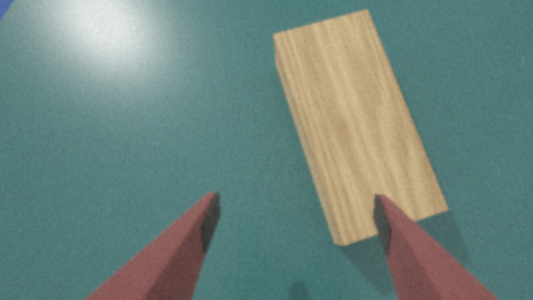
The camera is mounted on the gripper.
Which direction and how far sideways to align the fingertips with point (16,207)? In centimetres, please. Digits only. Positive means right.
-13.6

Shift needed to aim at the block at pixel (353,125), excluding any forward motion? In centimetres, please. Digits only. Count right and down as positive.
2.5, -2.1

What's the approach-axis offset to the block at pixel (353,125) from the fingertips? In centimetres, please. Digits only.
3.2

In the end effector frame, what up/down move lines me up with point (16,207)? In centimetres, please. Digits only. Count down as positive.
2.2

